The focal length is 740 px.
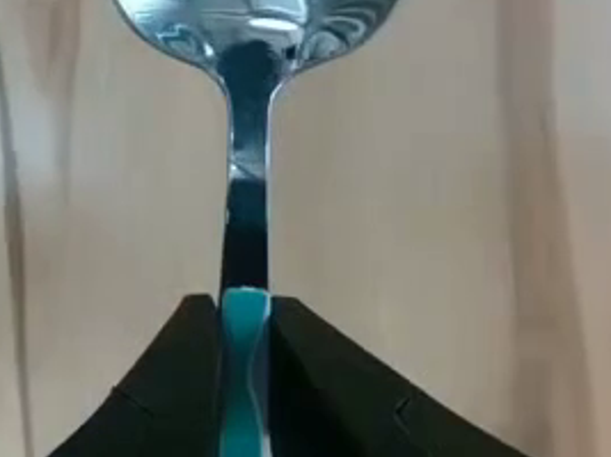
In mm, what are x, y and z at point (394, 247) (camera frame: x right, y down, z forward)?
(21, 5, 184)

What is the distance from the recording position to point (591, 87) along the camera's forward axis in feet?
0.621

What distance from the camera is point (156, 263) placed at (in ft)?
0.569

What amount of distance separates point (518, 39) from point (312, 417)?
13.1 centimetres

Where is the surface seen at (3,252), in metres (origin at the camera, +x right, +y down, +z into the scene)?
(-0.071, 0.006, 0.166)

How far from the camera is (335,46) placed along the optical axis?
0.323 feet

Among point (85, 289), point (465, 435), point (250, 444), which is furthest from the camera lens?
point (85, 289)

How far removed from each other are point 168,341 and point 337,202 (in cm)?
9.8

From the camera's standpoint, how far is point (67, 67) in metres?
0.164

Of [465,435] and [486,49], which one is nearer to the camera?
[465,435]

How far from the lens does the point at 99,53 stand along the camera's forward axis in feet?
0.542

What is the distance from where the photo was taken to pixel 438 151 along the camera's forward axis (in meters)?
0.184

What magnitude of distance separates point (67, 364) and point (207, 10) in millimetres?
109

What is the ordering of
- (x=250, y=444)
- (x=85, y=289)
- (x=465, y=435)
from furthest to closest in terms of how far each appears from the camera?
(x=85, y=289) > (x=250, y=444) > (x=465, y=435)

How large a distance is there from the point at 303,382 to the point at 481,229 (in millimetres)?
114

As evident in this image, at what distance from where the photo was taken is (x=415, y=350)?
188mm

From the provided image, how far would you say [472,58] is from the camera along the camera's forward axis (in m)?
0.183

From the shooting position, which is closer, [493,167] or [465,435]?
[465,435]

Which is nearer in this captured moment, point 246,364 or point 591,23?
point 246,364

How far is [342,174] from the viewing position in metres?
0.180

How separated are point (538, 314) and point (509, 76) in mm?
58

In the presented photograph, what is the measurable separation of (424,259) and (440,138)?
2.9cm

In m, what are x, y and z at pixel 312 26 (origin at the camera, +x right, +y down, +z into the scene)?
(0.001, -0.026, 0.096)
